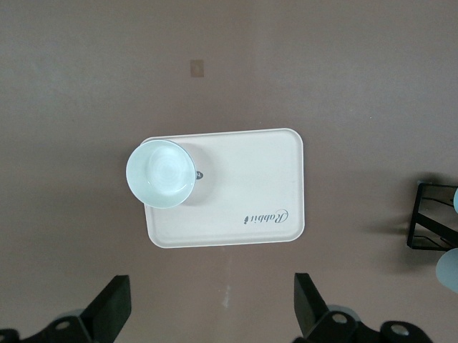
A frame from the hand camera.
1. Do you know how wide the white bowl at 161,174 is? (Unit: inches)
approx. 4.8 in
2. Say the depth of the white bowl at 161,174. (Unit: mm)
approx. 521 mm
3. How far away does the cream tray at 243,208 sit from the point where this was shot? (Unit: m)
approx. 0.542 m
